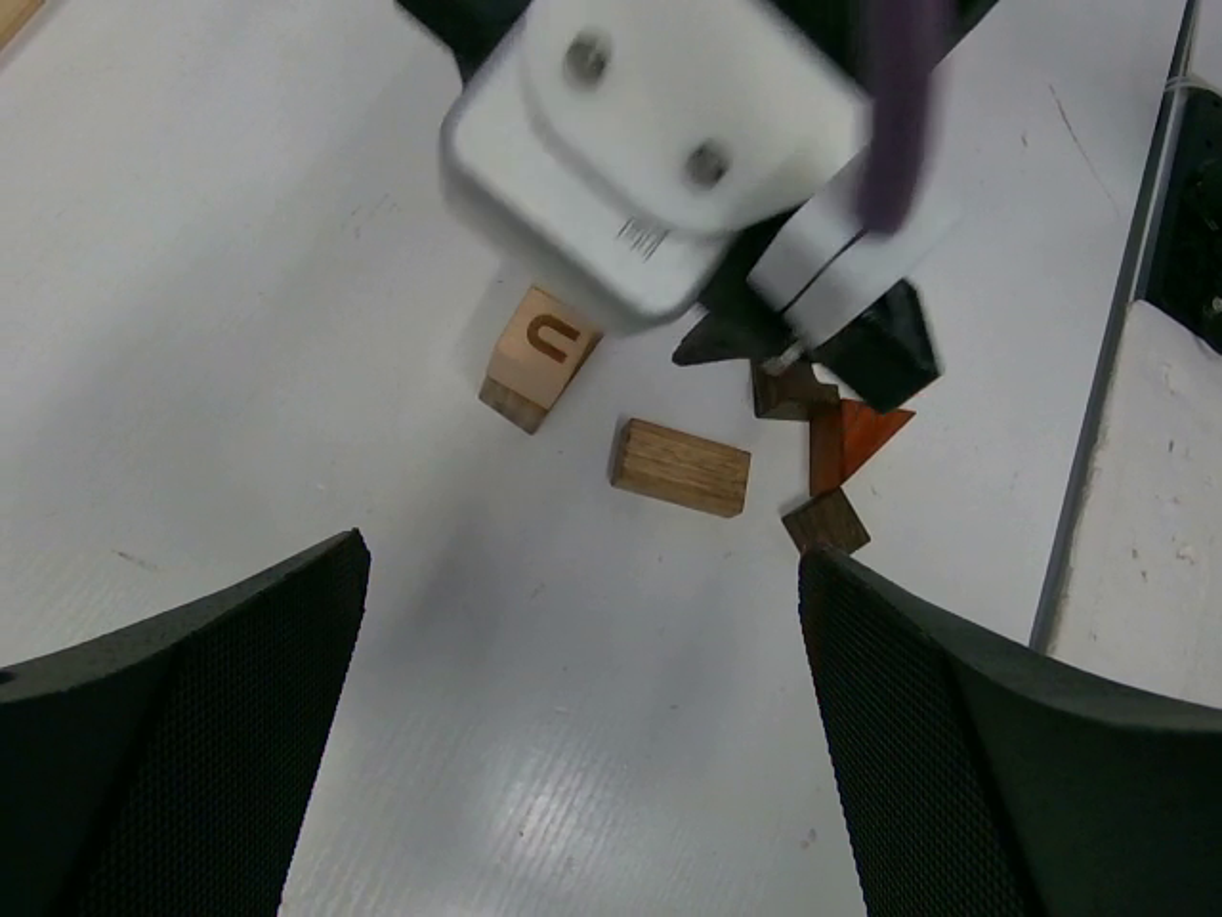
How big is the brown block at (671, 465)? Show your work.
Actual span ~ 6.1 cm
Edges: (617, 450), (745, 487)
Span in pixels = sqrt((745 - 617)**2 + (487 - 450)**2) = 133 px
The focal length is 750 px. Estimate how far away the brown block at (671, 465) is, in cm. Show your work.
Distance from the camera = focal length * actual span / span in pixels = 750 * 6.1 / 133 = 34.4 cm
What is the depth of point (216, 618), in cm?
9.8
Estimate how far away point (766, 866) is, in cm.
31.5
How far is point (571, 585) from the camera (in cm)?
32.0
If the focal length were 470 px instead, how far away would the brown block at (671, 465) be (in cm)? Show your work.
Distance from the camera = focal length * actual span / span in pixels = 470 * 6.1 / 133 = 21.6 cm
